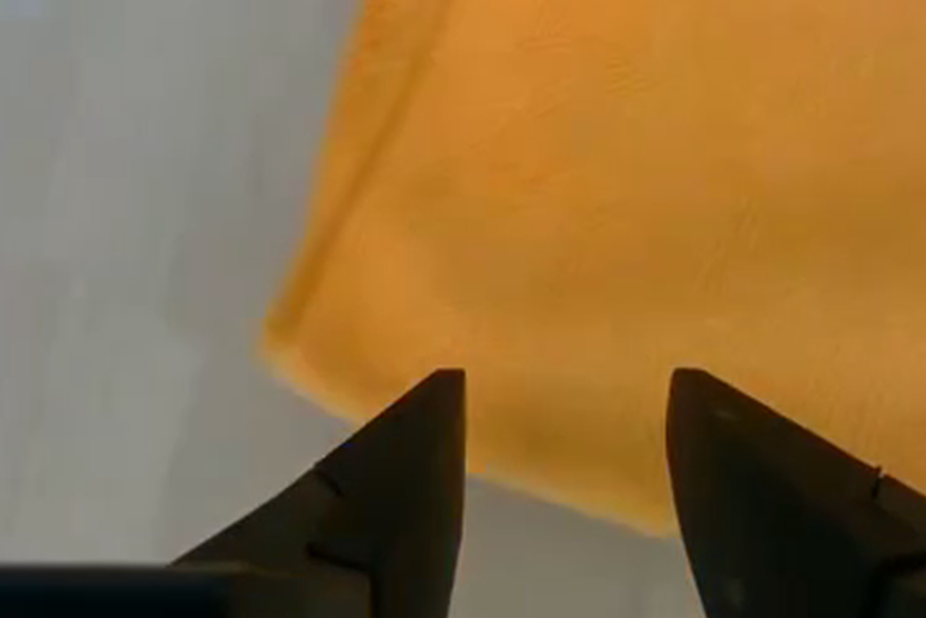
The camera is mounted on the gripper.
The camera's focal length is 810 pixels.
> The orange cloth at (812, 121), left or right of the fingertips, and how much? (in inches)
Right 2 in
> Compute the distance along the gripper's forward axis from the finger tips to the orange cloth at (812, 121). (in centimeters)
Approx. 4 cm
